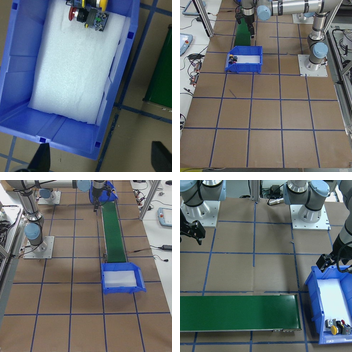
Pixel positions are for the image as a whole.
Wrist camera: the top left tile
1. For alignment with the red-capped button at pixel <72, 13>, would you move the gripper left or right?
Left.
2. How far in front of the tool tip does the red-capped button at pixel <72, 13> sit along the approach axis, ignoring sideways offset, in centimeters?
19.4 cm.
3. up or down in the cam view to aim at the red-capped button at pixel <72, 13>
Up.
